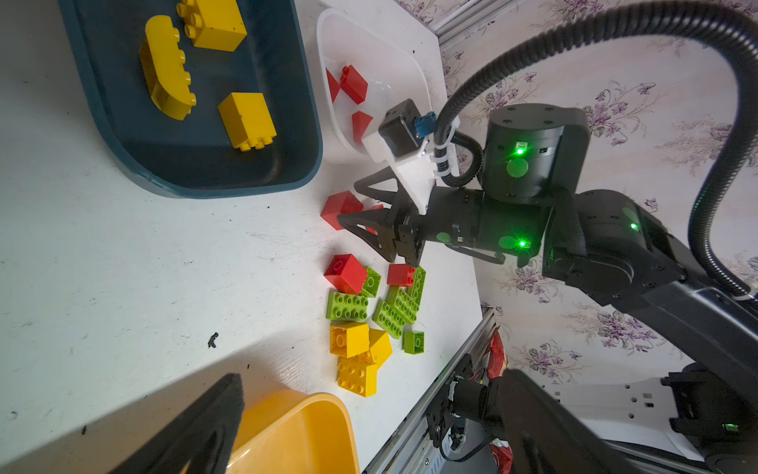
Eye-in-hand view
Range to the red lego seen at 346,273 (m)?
0.323 meters

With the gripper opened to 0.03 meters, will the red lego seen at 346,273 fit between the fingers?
no

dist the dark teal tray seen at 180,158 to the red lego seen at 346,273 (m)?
0.194 meters

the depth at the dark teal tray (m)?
0.228 meters

